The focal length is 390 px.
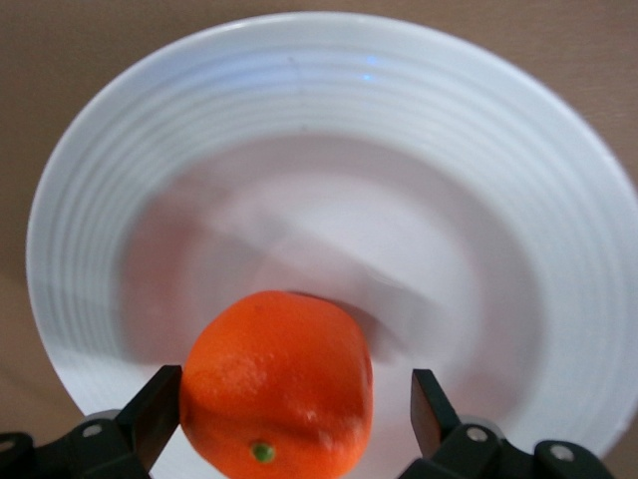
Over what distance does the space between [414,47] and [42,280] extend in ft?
0.476

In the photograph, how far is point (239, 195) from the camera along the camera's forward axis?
0.447ft

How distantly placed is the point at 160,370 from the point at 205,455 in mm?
36

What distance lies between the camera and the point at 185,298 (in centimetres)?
15.8

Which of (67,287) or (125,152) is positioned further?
(67,287)

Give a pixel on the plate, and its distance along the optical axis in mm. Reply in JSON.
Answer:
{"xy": [300, 89], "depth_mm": 108}

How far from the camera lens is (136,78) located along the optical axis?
104 mm

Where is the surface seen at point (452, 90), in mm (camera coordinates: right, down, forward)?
(34, -40, 100)

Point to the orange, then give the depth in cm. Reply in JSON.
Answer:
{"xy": [277, 385], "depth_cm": 11.8}

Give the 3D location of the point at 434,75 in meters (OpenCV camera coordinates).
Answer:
(0.029, -0.043, 0.098)

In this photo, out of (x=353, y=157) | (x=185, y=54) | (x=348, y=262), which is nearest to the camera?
(x=185, y=54)

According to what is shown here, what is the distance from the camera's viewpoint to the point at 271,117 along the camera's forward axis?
115 millimetres

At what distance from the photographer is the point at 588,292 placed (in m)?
0.119

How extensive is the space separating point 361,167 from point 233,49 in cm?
5.1

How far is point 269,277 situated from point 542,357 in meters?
0.104

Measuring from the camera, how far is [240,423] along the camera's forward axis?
0.117m

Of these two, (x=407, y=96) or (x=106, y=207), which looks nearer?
(x=407, y=96)

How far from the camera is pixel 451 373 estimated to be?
0.157 meters

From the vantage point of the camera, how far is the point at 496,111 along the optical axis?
0.329 ft
